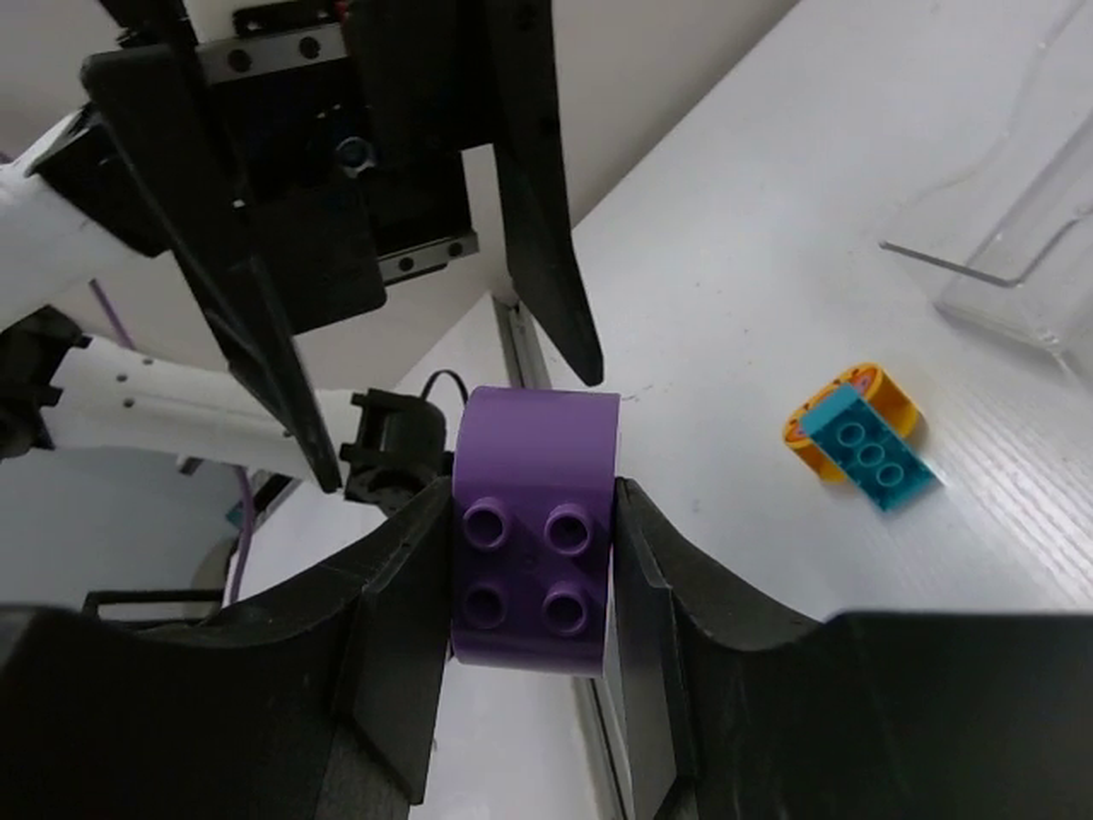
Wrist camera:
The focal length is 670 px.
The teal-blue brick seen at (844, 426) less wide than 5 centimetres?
Yes.

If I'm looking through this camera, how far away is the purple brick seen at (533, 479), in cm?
Approximately 12.9 centimetres.

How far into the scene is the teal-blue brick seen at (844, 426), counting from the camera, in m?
Approximately 0.324 metres.

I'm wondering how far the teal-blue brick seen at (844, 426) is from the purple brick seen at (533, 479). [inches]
Approximately 9.5 inches.

